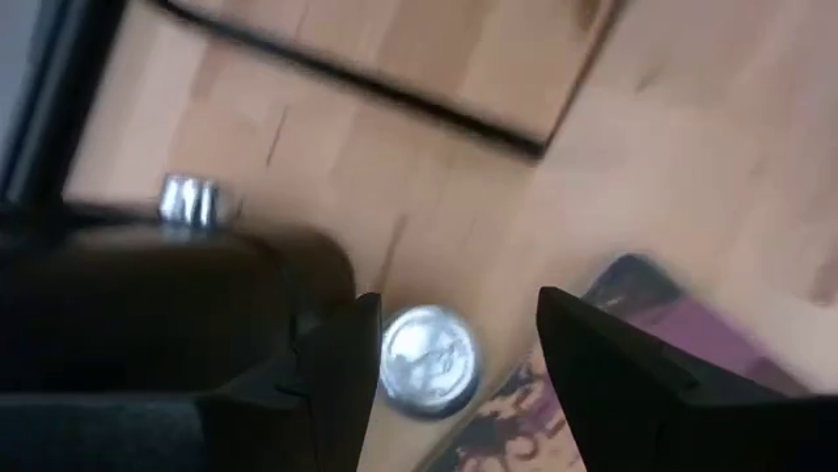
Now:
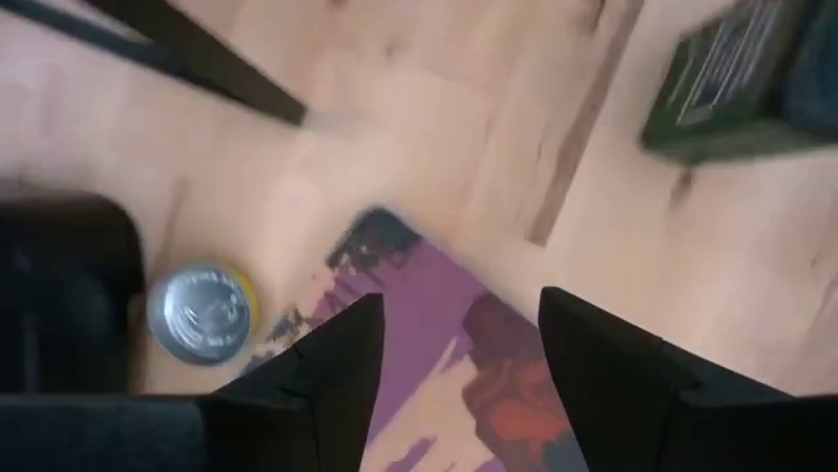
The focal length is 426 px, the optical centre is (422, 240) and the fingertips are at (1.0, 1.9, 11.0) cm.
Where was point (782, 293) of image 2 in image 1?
out of view
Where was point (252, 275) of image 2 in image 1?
[475, 323]
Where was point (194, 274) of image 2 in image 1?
[415, 318]
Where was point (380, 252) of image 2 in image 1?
[631, 305]
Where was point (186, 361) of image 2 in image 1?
[405, 413]
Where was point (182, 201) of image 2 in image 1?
[400, 238]
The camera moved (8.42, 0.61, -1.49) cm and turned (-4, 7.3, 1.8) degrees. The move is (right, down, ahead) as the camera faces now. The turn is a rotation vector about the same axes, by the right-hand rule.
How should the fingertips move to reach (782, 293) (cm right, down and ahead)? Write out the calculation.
Match in image 1: out of view, so can't triangulate
Depth ≈ 20.8 cm
Right of the camera ≈ 17.8 cm
Down from the camera ≈ 2.6 cm
From the fingertips = (right, down, depth) − fingertips = (17.8, 2.6, 20.8) − (1.0, 1.9, 11.0) = (16.8, 0.7, 9.8) cm
Between the fingers? no
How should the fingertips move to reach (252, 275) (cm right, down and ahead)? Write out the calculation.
Match in image 1: (475, 323)
Lens distortion: small
Corrected for the turn = (475, 323) rotated by (4, -7.3, -1.8) degrees = (422, 291)
Parallax in x = 422 − 252 = 170 px
Pixels from centre = 422 − 422 = 0 px
Depth = (focal length × move right − pixels from centre × move ahead) ÷ parallax = (426 × 8.42 − 0 × (-1.49)) ÷ 170 = (3586.92 − 0) ÷ 170 = 3586.92 ÷ 170 = 21.1 cm
Right of the camera = (x − centre x) × depth ÷ focal length = (252 − 422) × 21.1 ÷ 426 = -8.4 cm
Down from the camera = (y − centre y) × depth ÷ focal length = (275 − 240) × 21.1 ÷ 426 = 1.7 cm
From the fingertips = (right, down, depth) − fingertips = (-8.4, 1.7, 21.1) − (1.0, 1.9, 11.0) = (-9.4, -0.2, 10.1) cm
Between the fingers? no
